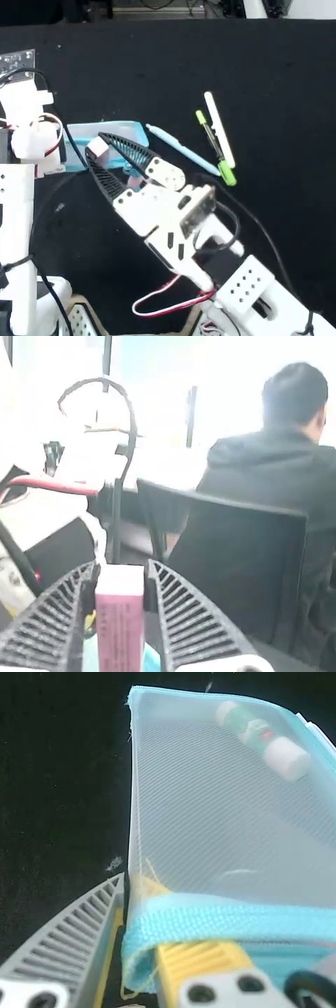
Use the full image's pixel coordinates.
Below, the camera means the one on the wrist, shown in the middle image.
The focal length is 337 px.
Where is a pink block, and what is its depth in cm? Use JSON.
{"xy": [119, 635], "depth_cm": 12.9}
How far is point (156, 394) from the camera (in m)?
2.949
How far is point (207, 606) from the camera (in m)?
0.102
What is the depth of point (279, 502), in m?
0.798
